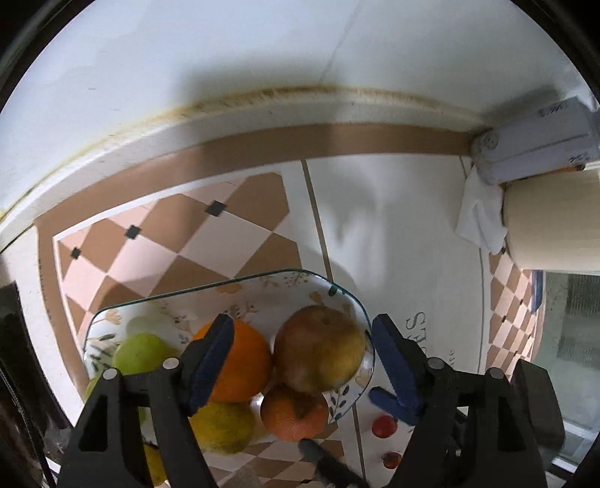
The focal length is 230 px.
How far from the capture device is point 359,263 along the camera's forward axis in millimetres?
207

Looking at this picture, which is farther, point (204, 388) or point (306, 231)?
point (306, 231)

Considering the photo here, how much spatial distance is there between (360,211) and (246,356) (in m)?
0.157

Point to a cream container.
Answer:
[551,222]

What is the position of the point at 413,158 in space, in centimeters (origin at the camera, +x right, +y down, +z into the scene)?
(12.7, -10.8, 22.1)

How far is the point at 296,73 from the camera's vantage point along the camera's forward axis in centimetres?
12.9

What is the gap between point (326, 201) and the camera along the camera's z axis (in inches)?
7.87

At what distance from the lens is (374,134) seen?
210mm

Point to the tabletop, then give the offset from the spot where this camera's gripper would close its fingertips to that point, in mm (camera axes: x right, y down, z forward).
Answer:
(394, 210), offset (94, -80, 84)

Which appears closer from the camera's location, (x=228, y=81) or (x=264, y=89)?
(x=228, y=81)

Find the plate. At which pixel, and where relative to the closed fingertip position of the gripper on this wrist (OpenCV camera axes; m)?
(262,291), offset (-0.029, -0.007, 0.040)

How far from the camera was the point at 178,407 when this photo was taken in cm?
5.2

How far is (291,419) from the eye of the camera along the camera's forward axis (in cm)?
13.5

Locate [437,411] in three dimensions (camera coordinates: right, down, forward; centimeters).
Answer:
(4.2, 4.9, 4.9)

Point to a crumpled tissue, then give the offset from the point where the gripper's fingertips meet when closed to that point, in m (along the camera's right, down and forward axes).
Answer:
(480, 222), offset (0.236, -0.078, 0.102)

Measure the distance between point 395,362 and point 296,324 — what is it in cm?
6.8

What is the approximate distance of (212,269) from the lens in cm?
18.0

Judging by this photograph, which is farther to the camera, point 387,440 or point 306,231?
point 387,440

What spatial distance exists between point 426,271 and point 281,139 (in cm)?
20.1

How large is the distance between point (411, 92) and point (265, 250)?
0.209 m

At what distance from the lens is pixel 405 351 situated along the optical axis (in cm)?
8.2
